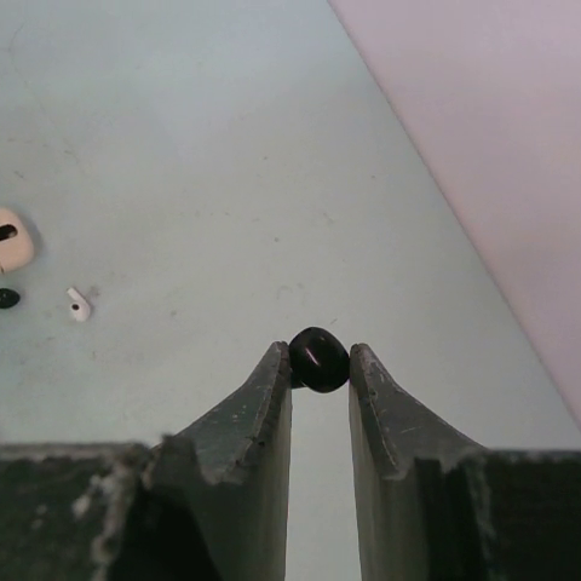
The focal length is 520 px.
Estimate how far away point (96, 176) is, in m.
0.487
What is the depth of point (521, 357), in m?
0.654
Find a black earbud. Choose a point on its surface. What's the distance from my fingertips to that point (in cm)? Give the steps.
Where the fingertips would meet: pixel (320, 354), depth ~ 14.9 cm
Black earbud: pixel (320, 357), depth ~ 14.0 cm
Forward = object depth - fingertip depth = 14.0 - 14.9 = -0.9 cm
Right of the fingertips ~ 0.0 cm
Down from the fingertips ~ 0.0 cm
Distance = sqrt(forward**2 + right**2 + down**2) = sqrt((-0.9)**2 + 0.0**2 + 0.0**2) = 0.9 cm
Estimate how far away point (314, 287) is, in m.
0.554
